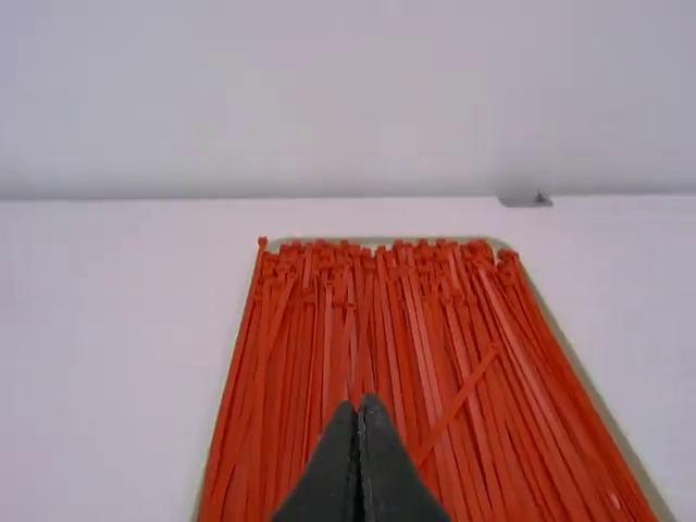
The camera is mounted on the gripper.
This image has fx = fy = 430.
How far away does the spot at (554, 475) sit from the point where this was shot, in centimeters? Approximately 24.9 centimeters.
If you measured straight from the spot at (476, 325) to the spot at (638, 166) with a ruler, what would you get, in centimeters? Just about 41.4 centimeters.
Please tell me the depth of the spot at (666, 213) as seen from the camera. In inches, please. I'd estimate 20.9 inches.
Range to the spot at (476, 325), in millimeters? I'd estimate 345 millimeters.
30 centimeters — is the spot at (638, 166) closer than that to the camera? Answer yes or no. no
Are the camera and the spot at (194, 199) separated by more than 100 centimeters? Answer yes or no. no
